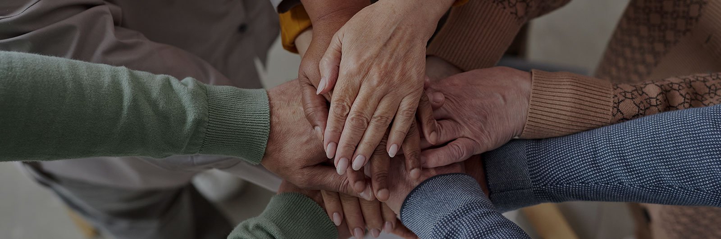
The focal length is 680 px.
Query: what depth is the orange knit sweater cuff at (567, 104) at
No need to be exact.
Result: 676 millimeters.
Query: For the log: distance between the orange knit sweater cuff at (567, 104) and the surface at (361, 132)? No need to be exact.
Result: 210 millimeters.
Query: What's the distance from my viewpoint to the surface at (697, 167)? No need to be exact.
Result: 600 millimeters.
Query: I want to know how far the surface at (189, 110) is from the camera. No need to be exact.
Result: 611 millimeters.
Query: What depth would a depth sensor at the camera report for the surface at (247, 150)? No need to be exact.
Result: 656 millimeters.
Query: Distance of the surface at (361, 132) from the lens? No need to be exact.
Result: 633 millimeters.
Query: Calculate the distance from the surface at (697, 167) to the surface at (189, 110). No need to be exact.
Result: 453 millimeters.
